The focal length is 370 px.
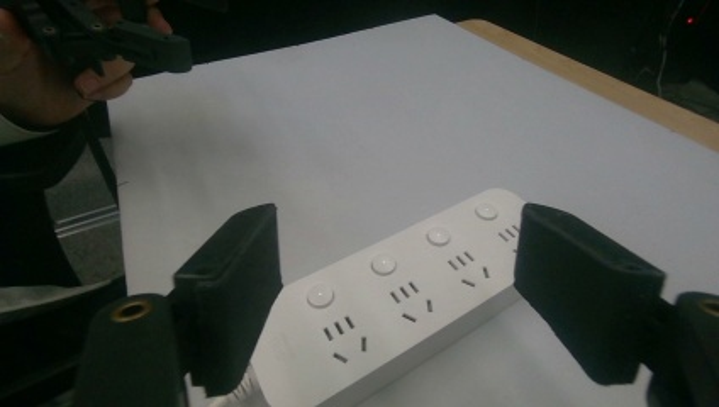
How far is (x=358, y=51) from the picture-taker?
1.741 ft

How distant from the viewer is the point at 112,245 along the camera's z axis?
1162 mm

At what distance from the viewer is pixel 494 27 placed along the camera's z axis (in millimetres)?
643

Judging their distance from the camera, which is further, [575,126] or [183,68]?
[575,126]

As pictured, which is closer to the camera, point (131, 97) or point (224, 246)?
point (224, 246)

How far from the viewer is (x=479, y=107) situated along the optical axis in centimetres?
42.0

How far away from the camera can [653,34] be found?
158.6 cm

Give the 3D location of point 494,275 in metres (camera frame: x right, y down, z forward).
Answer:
(0.080, 0.043, 0.218)

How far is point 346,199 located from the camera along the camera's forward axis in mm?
312

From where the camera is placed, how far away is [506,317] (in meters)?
0.234

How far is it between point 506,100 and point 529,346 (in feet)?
0.989

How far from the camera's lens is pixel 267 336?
192 mm

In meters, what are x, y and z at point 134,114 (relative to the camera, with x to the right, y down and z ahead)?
(-0.250, -0.099, 0.408)

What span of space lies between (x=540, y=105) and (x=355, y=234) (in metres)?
0.285

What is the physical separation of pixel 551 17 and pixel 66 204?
6.564 feet

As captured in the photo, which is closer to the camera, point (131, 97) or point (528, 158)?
point (528, 158)

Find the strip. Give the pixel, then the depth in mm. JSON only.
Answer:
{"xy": [407, 287], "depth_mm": 213}
